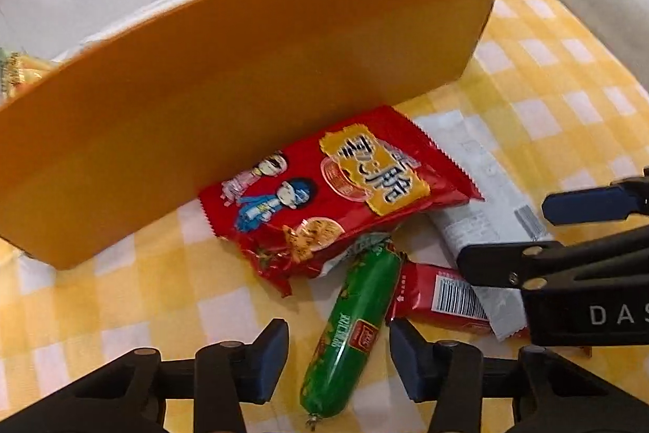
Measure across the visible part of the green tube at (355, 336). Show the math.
True size: about 2.2 cm
Edges: (325, 324), (373, 344)
Size in pixels = sqrt((373 - 325)^2 + (344 - 324)^2) = 52 px
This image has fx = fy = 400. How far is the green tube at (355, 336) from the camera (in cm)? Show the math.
Distance from the camera = focal length * true size / size in pixels = 400 * 2.2 / 52 = 16.9 cm
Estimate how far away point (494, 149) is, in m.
0.228
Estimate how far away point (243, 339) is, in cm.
17.9
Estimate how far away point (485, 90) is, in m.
0.248
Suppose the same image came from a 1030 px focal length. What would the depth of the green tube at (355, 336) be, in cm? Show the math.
Distance from the camera = focal length * true size / size in pixels = 1030 * 2.2 / 52 = 43.6 cm
